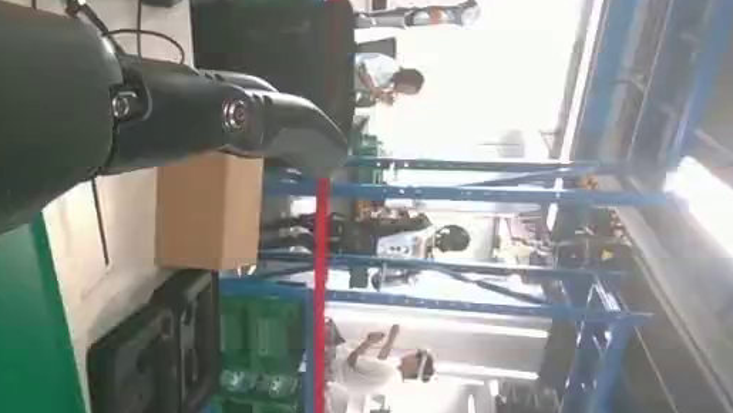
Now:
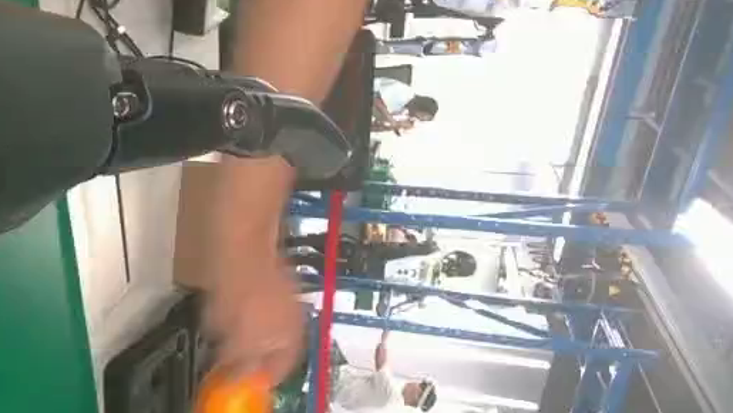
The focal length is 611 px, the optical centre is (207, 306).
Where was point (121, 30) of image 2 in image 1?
[82, 2]
